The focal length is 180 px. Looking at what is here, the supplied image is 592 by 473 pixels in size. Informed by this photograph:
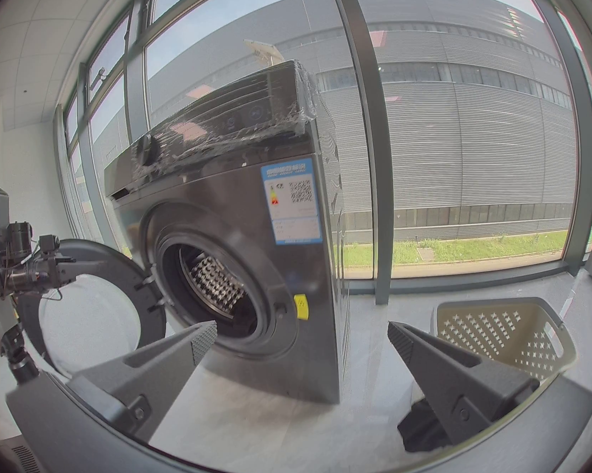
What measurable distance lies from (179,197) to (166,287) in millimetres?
310

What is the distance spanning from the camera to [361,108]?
63.4 centimetres

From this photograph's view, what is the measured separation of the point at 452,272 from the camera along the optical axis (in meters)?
0.808

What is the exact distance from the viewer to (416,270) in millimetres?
867

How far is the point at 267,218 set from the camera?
10.05 inches

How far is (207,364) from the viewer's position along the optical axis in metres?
0.601

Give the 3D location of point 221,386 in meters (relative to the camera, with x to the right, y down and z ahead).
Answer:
(-0.293, 0.595, 0.579)

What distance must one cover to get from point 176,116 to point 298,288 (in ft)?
1.146

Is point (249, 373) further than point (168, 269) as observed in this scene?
Yes

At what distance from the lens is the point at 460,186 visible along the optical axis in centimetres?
63.7

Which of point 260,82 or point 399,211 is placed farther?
point 399,211

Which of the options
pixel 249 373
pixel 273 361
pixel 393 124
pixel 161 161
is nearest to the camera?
pixel 161 161

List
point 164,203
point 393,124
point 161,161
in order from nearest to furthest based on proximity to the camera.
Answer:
point 161,161
point 164,203
point 393,124

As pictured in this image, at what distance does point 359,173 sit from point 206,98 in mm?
685

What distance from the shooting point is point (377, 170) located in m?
0.637

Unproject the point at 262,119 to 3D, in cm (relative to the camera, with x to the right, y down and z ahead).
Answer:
(-3.9, -13.8, 19.3)

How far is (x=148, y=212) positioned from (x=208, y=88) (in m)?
0.899

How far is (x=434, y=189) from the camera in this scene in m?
0.683

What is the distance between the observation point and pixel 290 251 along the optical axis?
0.267 meters

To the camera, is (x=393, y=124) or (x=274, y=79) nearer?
(x=274, y=79)

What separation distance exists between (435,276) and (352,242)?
0.513 m

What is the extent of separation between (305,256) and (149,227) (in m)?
0.373

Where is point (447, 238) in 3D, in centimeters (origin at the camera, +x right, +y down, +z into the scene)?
(74.5, 1.3, 75.2)
